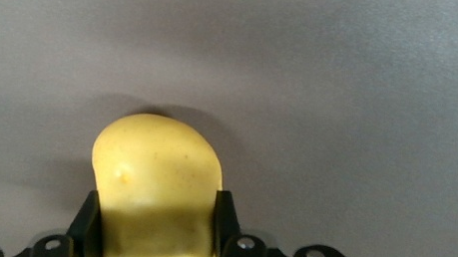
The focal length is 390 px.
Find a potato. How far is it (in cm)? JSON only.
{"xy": [158, 170], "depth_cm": 13.1}
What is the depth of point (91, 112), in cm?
16.2
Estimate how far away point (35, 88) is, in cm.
15.8
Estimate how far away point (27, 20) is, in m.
0.151
